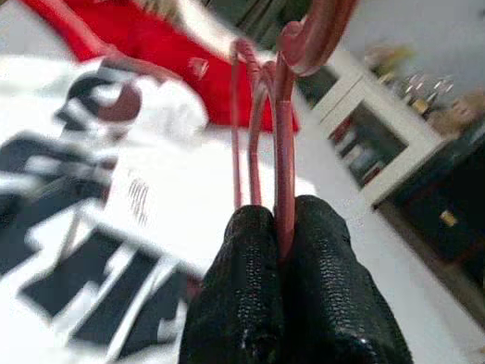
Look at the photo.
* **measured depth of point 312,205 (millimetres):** 84
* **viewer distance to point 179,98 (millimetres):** 425
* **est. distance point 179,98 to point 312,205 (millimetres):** 366
